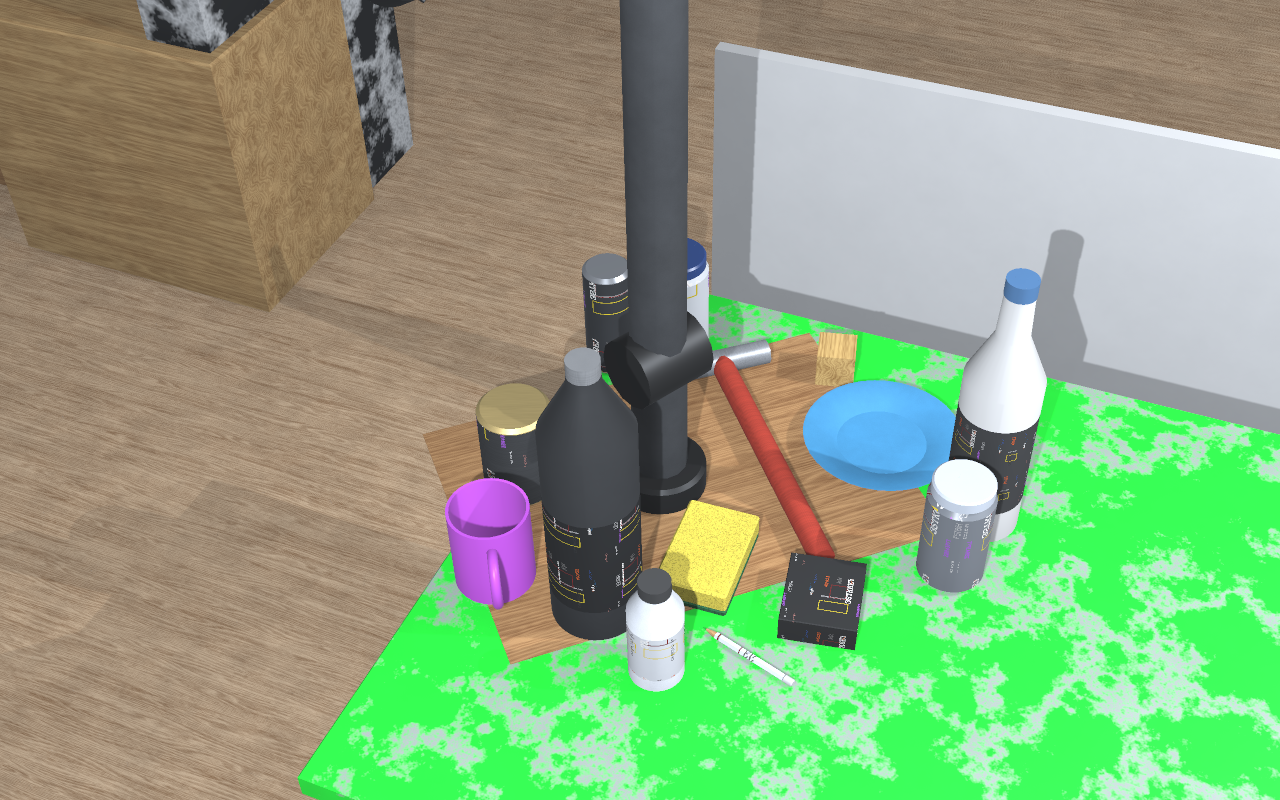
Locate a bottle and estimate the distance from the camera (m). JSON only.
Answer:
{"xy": [590, 500], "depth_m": 1.301}

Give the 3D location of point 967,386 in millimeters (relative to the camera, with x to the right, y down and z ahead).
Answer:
(301, -12, 1404)

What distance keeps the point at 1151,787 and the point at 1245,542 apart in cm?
31.9

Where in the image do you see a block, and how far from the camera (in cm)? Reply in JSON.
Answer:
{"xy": [835, 359], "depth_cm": 165.4}

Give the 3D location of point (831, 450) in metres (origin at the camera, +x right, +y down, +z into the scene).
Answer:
(0.200, 0.053, 1.595)

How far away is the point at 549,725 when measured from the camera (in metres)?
1.363

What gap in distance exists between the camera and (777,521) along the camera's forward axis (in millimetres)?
1535

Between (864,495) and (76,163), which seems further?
(76,163)

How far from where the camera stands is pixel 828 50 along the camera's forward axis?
3.426 m

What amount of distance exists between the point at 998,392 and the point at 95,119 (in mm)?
1835

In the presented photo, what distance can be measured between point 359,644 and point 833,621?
1.019m

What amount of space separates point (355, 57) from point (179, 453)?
2.770ft

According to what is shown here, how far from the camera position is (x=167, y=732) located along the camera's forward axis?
2.119 m

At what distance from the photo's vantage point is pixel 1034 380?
4.538ft

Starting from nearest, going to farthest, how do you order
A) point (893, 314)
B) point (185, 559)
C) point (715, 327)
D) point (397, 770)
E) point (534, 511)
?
1. point (397, 770)
2. point (534, 511)
3. point (715, 327)
4. point (893, 314)
5. point (185, 559)

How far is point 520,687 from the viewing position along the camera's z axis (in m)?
1.394

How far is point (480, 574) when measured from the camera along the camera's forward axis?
1435 millimetres

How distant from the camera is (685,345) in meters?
1.434

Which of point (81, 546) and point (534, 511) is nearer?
point (534, 511)
